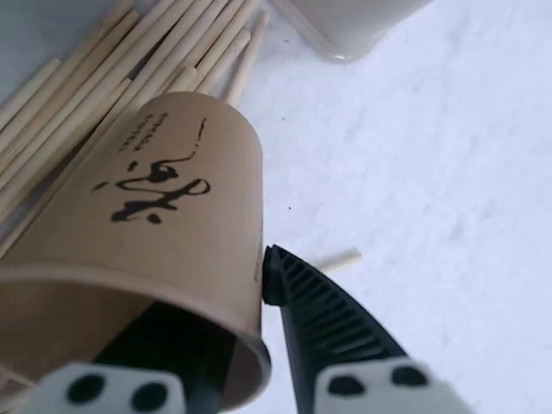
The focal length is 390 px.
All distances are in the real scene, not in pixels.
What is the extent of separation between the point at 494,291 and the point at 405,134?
0.326ft

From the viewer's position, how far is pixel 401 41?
18.3 centimetres

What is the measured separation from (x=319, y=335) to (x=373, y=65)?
136 mm

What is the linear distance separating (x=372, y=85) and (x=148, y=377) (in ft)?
0.51

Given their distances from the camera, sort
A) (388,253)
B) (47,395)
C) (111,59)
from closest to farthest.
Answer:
(47,395), (111,59), (388,253)

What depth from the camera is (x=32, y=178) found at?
0.16 metres

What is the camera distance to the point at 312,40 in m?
0.17

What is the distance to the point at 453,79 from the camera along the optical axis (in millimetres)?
190

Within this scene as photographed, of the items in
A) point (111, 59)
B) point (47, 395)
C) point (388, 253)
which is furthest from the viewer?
point (388, 253)

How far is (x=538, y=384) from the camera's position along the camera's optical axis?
224mm

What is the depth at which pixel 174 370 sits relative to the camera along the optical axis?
0.267ft

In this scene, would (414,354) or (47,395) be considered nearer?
(47,395)

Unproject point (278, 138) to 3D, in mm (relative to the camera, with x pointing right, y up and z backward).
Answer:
(-3, 32, -179)

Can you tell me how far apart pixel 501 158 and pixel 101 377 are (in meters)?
0.20

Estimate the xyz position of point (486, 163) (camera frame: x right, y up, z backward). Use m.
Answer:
(0.103, 0.022, -0.199)

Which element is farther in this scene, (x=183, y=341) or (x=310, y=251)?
(x=310, y=251)

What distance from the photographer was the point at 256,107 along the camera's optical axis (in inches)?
6.89

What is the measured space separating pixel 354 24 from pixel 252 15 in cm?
4.9

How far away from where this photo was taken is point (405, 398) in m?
0.07

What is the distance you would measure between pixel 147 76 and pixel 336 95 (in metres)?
0.08

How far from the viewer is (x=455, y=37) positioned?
0.615 feet

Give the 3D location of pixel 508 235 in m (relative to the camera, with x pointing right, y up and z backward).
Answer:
(0.119, -0.015, -0.207)
